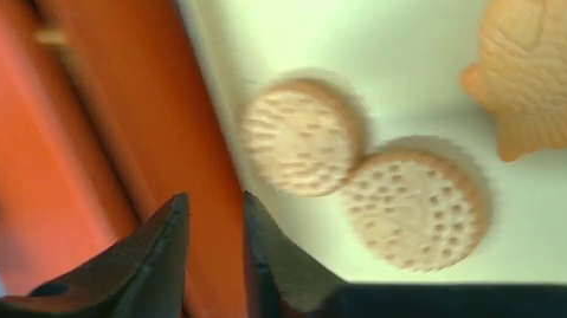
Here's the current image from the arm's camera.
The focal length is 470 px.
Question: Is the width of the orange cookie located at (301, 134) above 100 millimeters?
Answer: no

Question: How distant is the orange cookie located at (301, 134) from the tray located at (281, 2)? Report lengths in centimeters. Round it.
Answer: 5 centimeters

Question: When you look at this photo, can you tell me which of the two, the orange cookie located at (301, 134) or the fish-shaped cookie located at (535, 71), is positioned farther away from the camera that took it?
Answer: the orange cookie

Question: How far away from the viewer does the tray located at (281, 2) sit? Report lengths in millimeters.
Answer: 177 millimeters

